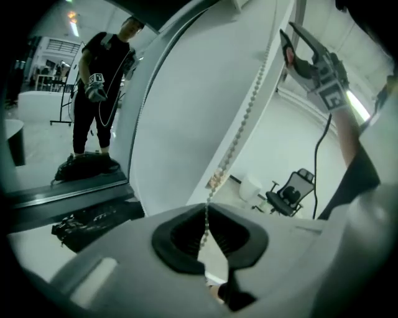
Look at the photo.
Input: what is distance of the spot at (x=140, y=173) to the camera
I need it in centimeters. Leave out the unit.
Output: 35.5
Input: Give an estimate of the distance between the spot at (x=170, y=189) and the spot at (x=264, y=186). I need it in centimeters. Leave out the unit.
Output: 272.4
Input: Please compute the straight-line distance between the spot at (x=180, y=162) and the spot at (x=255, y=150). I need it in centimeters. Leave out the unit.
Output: 240.6
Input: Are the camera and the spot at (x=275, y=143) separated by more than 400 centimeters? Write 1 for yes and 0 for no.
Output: 0
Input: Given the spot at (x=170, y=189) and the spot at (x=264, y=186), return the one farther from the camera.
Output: spot at (x=264, y=186)
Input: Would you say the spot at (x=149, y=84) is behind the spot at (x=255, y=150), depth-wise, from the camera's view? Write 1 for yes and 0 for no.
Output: 0
